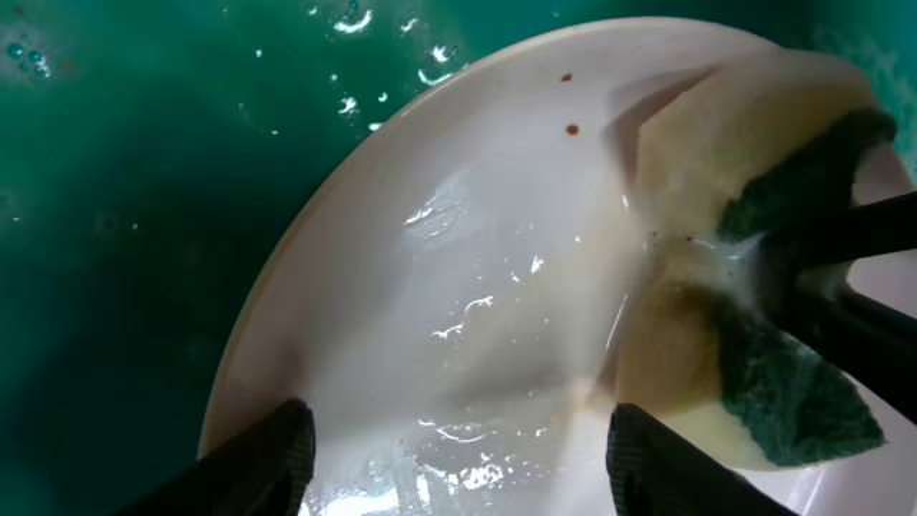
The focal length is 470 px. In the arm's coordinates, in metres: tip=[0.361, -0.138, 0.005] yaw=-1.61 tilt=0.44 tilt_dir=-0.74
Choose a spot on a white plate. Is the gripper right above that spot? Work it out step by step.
White plate: pixel (437, 295)
Going straight down, the gripper lands at: (443, 404)
Error right in the image: about -0.002 m
Error up in the image: about 0.025 m
Image right, in the arm's axes = (cos(yaw), sin(yaw)) = (cos(-1.61), sin(-1.61)) = (-0.039, -0.999)
Image up, in the arm's axes = (-sin(yaw), cos(yaw)) = (0.999, -0.039)
Move = error right * image right + error up * image up = -0.002 * (-0.039, -0.999) + 0.025 * (0.999, -0.039) = (0.025, 0.001) m
New position = tip + move = (0.361, -0.138) + (0.025, 0.001) = (0.386, -0.137) m
Length of the move = sqrt(0.025^2 + 0.001^2) = 0.025 m
Lined up (within 0.02 m)? 0.025 >= 0.02, so no
